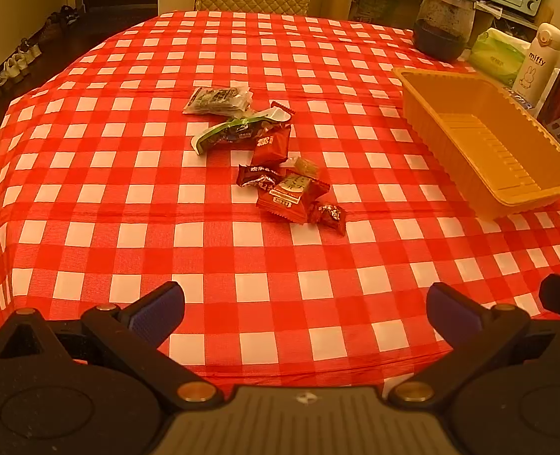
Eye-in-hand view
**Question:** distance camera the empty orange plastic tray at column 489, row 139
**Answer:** Roughly 20.2 inches

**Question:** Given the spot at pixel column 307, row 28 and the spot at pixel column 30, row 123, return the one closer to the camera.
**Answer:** The spot at pixel column 30, row 123

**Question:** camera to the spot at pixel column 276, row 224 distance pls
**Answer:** Roughly 14.2 inches

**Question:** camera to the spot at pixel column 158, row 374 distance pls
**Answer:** Roughly 2.7 inches

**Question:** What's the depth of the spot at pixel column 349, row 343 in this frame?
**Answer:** Roughly 11.4 inches

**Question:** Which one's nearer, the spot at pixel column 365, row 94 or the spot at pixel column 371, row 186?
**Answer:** The spot at pixel column 371, row 186

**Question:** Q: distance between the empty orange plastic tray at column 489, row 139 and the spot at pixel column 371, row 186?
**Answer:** Roughly 10.6 inches

